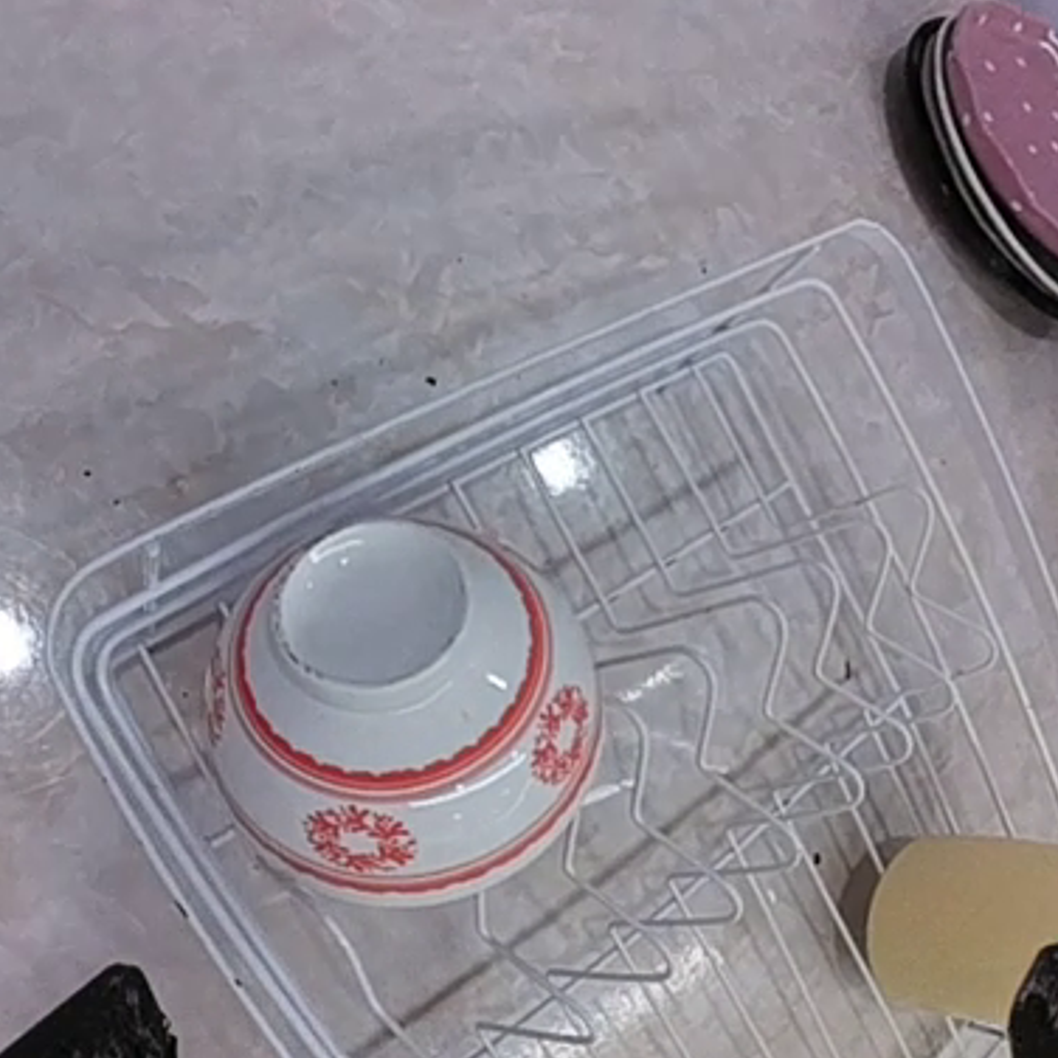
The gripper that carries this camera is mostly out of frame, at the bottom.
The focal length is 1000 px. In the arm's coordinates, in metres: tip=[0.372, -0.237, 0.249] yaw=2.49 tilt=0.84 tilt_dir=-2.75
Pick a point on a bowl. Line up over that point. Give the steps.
Bowl: at (398, 696)
Going straight down, the gripper lands at: (224, 850)
Error right in the picture ≈ 0.022 m
Error up in the picture ≈ 0.044 m
Picture right, in the arm's axes = (cos(yaw), sin(yaw)) = (cos(2.49), sin(2.49)) = (-0.795, 0.606)
Picture up, in the arm's axes = (-sin(yaw), cos(yaw)) = (-0.606, -0.795)
Move = error right × picture right + error up × picture up = 0.022 × (-0.795, 0.606) + 0.044 × (-0.606, -0.795) = (-0.044, -0.022) m
Target = tip + move = (0.372, -0.237) + (-0.044, -0.022) = (0.328, -0.259) m
Length of the move = √((-0.044)² + (-0.022)²) = 0.049 m
Lined up before the move (within 0.02 m)? 0.049 ≥ 0.02, so no
